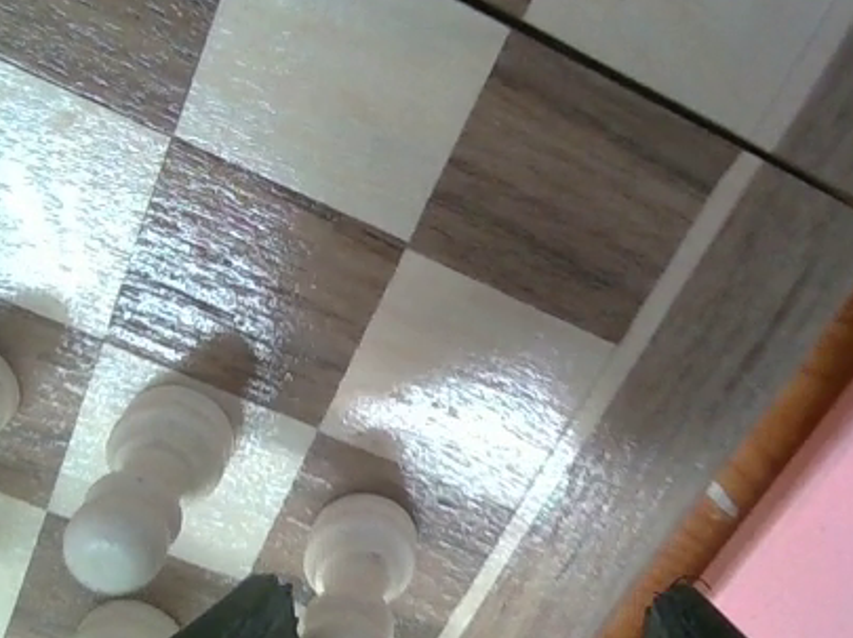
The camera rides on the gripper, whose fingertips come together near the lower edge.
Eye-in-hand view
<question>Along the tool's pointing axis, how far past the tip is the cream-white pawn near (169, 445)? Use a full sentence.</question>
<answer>Depth-wise, along the approach, the cream-white pawn near (169, 445) lies in front of the fingers by 1.5 centimeters.</answer>
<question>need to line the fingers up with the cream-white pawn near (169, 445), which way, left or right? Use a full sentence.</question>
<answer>Horizontally, the cream-white pawn near (169, 445) is offset from the gripper to the left.</answer>
